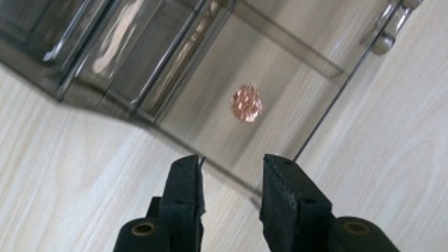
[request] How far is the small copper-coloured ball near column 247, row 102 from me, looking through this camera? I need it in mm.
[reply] 198 mm
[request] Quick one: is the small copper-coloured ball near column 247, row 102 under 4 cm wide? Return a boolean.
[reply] True
